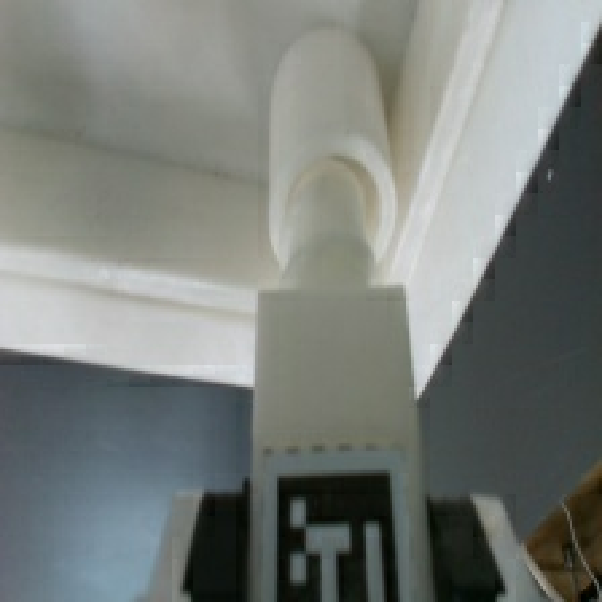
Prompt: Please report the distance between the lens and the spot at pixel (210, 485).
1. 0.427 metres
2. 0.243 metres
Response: 2. 0.243 metres

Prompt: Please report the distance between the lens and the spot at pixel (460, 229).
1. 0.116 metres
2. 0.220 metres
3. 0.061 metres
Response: 1. 0.116 metres

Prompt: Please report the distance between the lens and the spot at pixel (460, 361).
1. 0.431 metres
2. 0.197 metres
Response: 2. 0.197 metres

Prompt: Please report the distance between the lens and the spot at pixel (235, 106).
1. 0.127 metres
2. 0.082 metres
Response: 1. 0.127 metres

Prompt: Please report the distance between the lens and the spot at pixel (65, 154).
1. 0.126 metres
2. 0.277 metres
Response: 1. 0.126 metres

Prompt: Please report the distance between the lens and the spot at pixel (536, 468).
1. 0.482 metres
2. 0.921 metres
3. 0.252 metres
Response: 3. 0.252 metres

